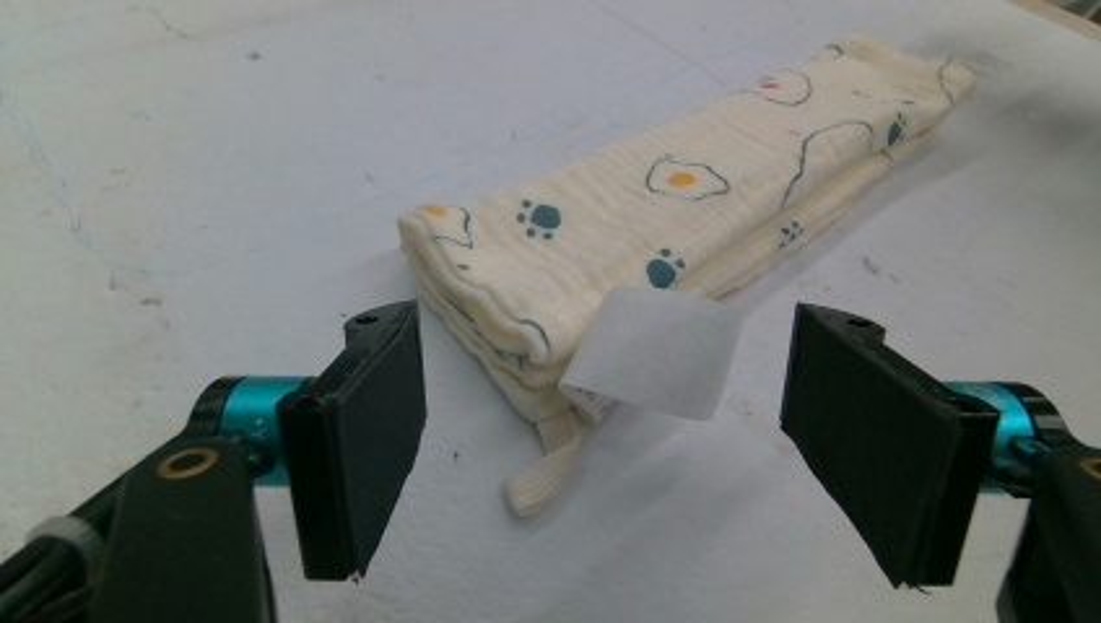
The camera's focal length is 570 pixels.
- the small white tag @ (655, 349) est. width: 3.8 cm
- distance camera to the small white tag @ (655, 349): 13.7 cm
